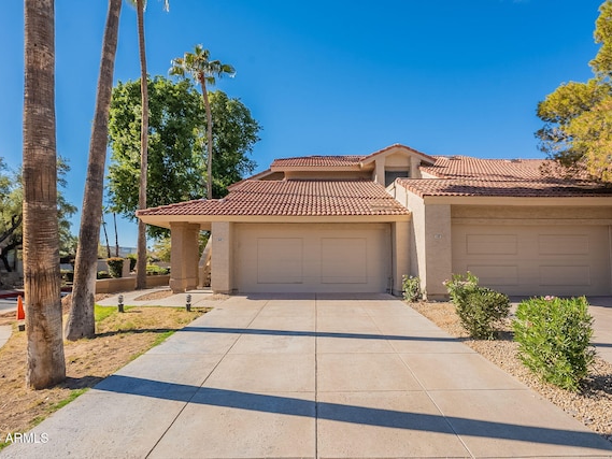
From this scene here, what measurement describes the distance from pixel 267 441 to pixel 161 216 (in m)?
11.9

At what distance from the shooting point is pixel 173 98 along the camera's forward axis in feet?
85.1

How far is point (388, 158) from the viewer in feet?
67.1

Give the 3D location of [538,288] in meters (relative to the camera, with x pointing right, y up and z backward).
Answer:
(8.68, -2.21, -12.90)

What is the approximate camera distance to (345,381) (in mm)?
5147

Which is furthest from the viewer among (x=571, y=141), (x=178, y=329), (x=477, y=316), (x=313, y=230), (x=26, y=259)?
(x=313, y=230)

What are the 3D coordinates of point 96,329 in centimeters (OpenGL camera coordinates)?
(-523, -250, -893)

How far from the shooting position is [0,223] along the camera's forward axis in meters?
25.8

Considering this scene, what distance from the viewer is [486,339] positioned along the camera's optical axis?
7.10 meters

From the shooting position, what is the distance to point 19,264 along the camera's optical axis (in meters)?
32.3

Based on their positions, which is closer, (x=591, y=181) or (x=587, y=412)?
(x=587, y=412)

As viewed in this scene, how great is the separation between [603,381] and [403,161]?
1670 cm

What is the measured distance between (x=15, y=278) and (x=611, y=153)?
35681mm

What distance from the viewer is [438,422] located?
3.91m

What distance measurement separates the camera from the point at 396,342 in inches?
281

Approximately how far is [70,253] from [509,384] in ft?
149

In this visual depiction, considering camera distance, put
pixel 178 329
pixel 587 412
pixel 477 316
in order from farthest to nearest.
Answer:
pixel 178 329 > pixel 477 316 > pixel 587 412

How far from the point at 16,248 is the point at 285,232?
26.4 m

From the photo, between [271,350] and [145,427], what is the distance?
290cm

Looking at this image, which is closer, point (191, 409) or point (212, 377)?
point (191, 409)

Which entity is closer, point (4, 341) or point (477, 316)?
point (477, 316)

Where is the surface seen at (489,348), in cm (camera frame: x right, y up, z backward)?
(346, -224, -651)

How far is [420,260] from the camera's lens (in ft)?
40.0
